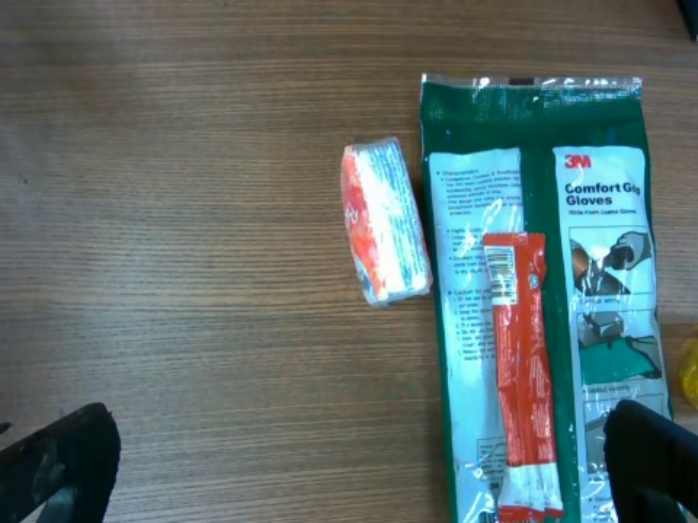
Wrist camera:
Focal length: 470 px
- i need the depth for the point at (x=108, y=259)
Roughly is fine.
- 0.25 metres
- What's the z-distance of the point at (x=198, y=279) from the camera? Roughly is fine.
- 0.25 metres
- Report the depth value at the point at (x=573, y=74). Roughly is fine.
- 0.28 metres
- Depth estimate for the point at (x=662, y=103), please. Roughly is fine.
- 0.29 metres
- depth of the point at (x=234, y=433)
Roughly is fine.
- 0.25 metres
